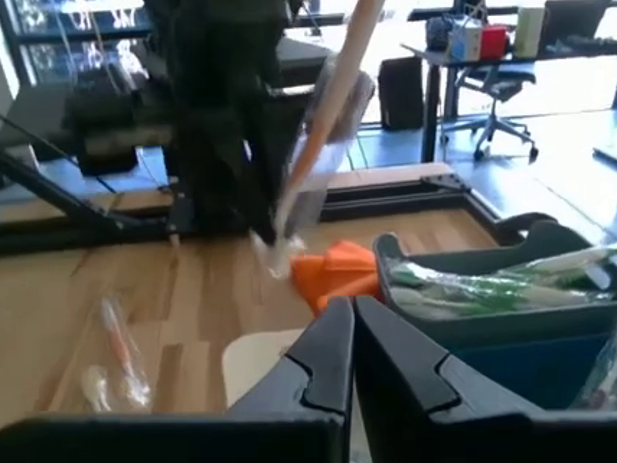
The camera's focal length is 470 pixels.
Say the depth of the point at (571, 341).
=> 34.2 centimeters
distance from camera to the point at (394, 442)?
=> 7.1 centimeters
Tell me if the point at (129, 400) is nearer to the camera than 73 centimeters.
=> yes
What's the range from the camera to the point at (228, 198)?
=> 27.6 centimeters
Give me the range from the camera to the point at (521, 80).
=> 307.7 centimeters
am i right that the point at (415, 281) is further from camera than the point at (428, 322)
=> yes
